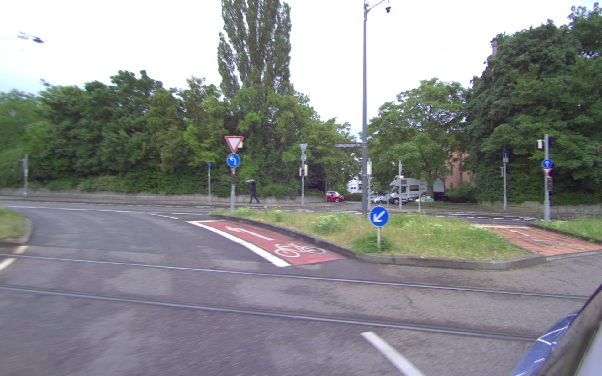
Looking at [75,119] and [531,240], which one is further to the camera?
[75,119]

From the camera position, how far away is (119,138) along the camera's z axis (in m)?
24.6

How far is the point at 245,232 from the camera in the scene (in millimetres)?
8703

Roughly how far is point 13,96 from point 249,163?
136 ft

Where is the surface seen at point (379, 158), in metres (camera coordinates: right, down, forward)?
(9.04, -2.72, 34.11)

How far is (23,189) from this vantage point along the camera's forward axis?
1053 inches

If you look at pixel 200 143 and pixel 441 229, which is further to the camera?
pixel 200 143

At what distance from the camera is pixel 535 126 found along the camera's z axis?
60.8 feet

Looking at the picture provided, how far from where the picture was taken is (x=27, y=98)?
4373 centimetres

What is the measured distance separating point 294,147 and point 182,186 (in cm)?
940

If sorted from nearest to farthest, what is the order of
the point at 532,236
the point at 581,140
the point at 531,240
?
the point at 531,240
the point at 532,236
the point at 581,140

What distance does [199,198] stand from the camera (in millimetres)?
24597

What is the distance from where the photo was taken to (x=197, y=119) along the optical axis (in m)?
26.6

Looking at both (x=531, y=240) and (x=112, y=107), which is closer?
(x=531, y=240)

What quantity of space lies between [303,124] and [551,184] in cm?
1880

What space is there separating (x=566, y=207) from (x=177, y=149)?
26552 mm

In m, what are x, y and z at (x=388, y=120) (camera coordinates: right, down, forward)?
(8.69, -5.86, 29.46)

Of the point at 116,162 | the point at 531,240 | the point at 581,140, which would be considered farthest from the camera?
the point at 116,162

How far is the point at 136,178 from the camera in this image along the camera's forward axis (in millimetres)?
25372

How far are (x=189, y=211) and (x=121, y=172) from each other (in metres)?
14.2

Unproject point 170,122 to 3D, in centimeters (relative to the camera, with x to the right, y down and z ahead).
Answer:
(-994, -467, 2440)

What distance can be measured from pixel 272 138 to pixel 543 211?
1943 centimetres

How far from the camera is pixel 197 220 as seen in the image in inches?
441
